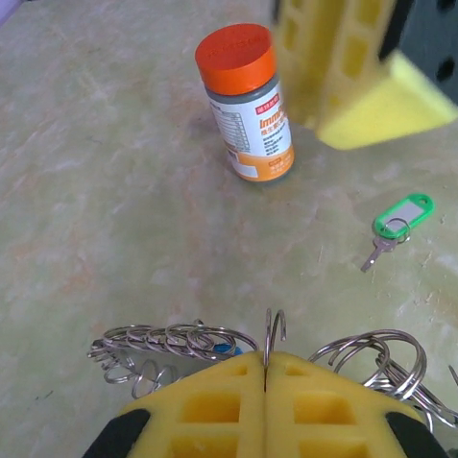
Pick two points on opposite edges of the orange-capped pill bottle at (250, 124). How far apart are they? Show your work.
True size ≈ 11.3 cm
Opposite edges: (228, 26), (263, 181)
Apparent size = √((263 - 228)² + (181 - 26)²) = 159 px
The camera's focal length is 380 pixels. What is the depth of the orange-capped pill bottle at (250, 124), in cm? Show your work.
Depth = focal length × true size / apparent size = 380 × 11.3 / 159 = 27.0 cm
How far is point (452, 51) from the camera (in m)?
0.093
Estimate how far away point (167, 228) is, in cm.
30.6
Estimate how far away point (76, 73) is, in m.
0.479
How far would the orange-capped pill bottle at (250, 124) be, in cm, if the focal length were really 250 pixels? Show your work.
Depth = focal length × true size / apparent size = 250 × 11.3 / 159 = 17.8 cm
